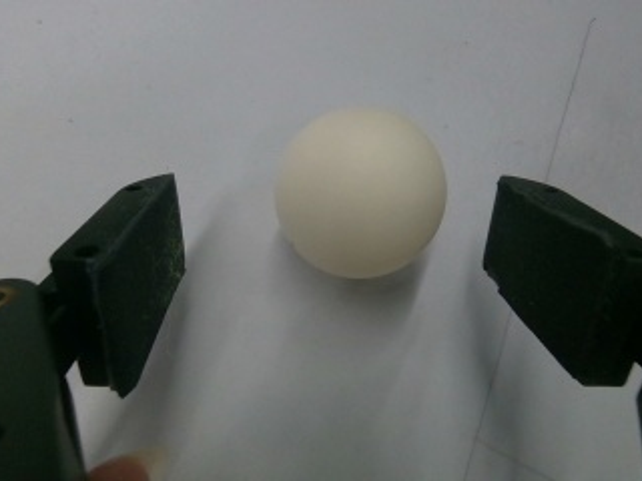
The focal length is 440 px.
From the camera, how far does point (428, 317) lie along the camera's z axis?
4.51 inches

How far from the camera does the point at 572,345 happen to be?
0.263 ft

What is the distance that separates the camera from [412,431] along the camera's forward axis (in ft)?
0.329

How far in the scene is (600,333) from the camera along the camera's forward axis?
7.5 cm

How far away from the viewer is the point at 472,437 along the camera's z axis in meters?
0.102

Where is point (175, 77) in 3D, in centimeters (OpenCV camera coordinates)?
(-4.7, -5.3, 14.0)

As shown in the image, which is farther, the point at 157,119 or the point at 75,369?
the point at 157,119

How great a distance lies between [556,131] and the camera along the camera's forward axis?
15.7 cm

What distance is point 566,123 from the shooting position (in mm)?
160

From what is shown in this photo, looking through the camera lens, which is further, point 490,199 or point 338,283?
point 490,199

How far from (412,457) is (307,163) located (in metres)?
0.069

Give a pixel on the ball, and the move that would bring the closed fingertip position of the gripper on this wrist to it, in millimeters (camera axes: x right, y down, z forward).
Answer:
(362, 191), offset (7, -5, -22)

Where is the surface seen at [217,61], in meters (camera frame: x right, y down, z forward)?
(-0.035, -0.061, 0.147)

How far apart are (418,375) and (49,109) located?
12.9 cm

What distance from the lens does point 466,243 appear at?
12.8 centimetres

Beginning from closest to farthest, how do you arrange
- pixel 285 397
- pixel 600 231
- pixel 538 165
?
pixel 600 231 → pixel 285 397 → pixel 538 165
